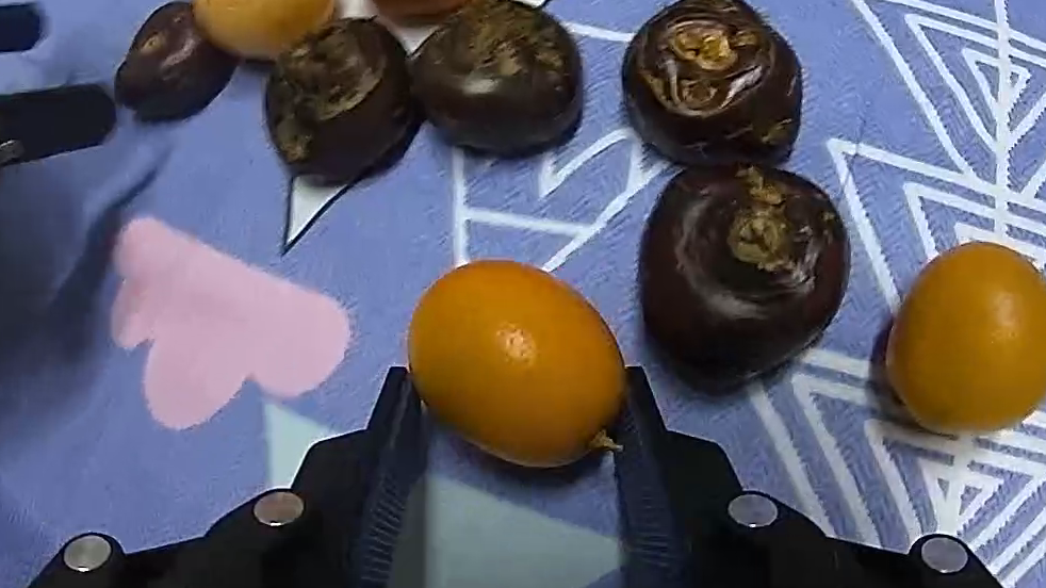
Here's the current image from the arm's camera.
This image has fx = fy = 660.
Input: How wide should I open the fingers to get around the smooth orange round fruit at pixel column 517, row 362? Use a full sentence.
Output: The smooth orange round fruit at pixel column 517, row 362 is approximately 1.5 in in width.
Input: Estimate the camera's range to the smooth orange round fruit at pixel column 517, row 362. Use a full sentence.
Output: The z-distance from the camera to the smooth orange round fruit at pixel column 517, row 362 is 4.0 in.
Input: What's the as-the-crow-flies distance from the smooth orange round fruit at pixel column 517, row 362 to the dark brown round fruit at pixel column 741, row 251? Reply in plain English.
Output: Straight-line distance, the smooth orange round fruit at pixel column 517, row 362 to the dark brown round fruit at pixel column 741, row 251: 1.9 in.
